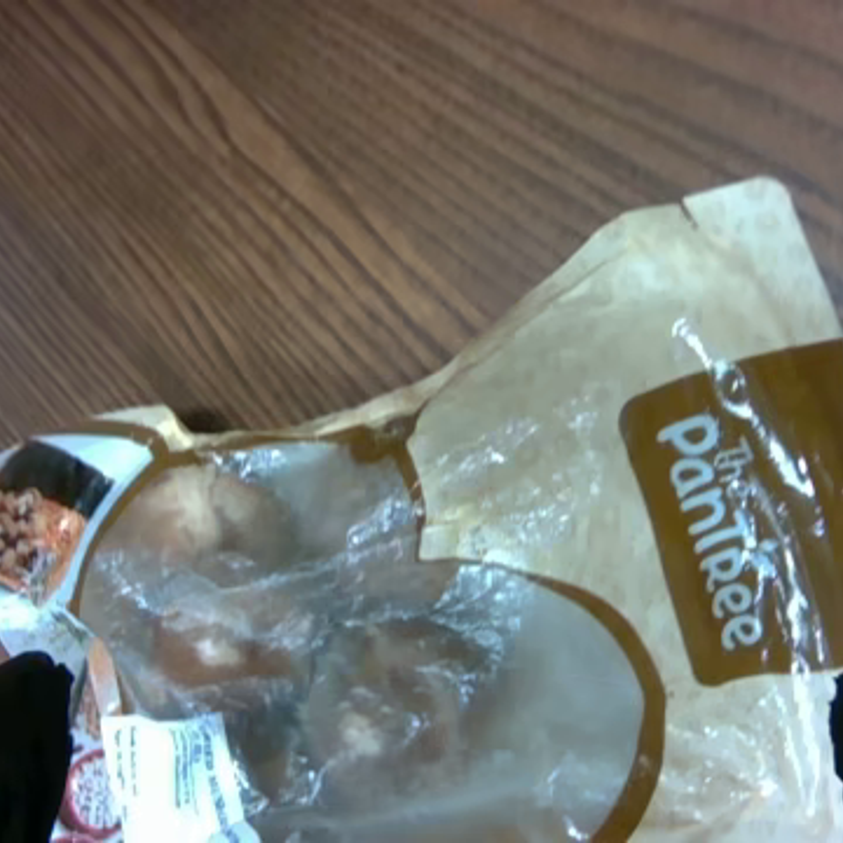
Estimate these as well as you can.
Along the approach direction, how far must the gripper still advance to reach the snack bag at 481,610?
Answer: Approximately 6.1 centimetres.
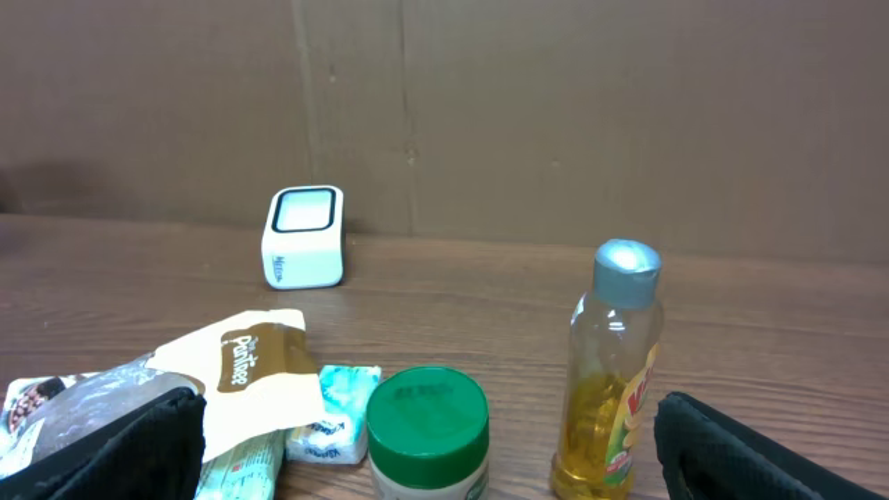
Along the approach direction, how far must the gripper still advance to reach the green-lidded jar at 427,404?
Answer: Approximately 10.8 centimetres.
